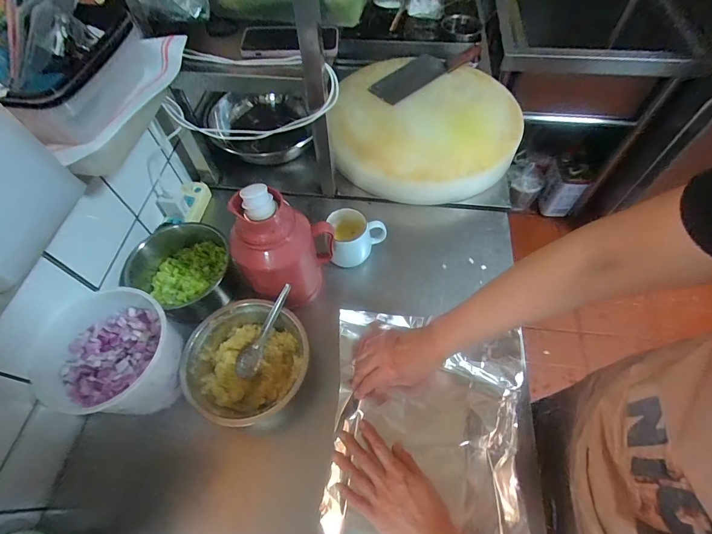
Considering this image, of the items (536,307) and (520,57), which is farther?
(520,57)

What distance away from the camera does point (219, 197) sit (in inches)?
32.79

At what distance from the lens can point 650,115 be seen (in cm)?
125.8

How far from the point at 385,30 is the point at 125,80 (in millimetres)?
906

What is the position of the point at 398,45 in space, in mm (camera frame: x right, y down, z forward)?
(121, -639, 1032)

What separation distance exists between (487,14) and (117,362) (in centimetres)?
127.5

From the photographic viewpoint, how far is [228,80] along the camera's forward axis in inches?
23.47

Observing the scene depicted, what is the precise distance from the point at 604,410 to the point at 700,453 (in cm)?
16.9

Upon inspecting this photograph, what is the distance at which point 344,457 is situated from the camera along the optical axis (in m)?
0.523

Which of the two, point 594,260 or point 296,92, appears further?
point 296,92

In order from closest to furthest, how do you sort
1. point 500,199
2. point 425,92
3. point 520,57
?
point 500,199
point 425,92
point 520,57

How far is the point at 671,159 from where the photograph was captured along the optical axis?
52.08 inches

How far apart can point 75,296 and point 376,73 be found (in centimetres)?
80.5

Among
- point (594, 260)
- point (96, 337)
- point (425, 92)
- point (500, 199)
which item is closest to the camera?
point (594, 260)

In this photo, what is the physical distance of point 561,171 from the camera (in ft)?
5.410

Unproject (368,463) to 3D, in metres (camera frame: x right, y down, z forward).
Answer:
(0.018, 0.274, 0.500)

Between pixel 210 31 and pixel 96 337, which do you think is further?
pixel 210 31

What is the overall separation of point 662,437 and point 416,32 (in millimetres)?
1228

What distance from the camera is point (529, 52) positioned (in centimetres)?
109.4

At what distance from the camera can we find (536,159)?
1657mm

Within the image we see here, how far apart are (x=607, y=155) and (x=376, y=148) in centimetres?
134.9

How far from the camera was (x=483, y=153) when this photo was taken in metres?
0.809

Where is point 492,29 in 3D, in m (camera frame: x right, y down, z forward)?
(0.404, -0.704, 1.061)
